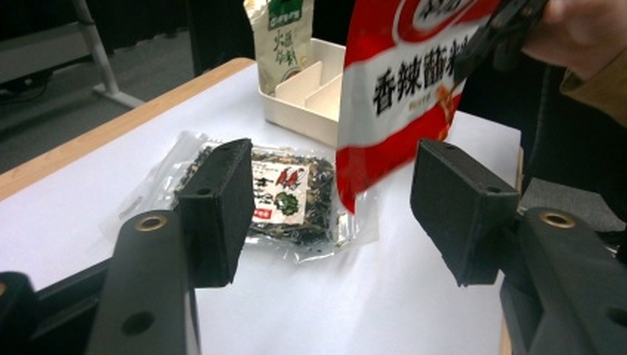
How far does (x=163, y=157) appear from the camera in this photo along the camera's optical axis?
420 millimetres

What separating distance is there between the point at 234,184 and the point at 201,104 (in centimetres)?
48.2

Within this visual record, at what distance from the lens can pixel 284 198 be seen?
0.356 m

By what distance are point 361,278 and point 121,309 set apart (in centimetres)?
28.1

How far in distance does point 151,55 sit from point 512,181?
242.2 centimetres

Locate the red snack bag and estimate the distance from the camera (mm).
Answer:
(392, 95), 215 mm

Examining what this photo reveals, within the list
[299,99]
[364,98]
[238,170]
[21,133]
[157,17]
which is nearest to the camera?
[238,170]

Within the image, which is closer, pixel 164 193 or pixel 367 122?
pixel 367 122

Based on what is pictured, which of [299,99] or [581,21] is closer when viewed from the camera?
[581,21]

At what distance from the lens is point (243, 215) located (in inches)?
3.75

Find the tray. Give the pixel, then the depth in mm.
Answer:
(311,101), 454 mm

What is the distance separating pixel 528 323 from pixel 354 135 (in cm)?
16.3

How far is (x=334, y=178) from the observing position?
1.306ft

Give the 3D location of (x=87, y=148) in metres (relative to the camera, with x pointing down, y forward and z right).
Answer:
(-0.039, 0.431, -0.305)

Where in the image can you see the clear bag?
(286,195)

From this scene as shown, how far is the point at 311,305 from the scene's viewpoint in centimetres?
28.6

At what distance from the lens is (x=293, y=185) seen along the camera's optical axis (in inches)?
14.79

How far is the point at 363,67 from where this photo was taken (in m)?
0.189

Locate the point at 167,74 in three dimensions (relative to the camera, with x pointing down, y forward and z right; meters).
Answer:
(-0.655, 2.028, -0.925)

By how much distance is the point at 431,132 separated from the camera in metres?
0.264
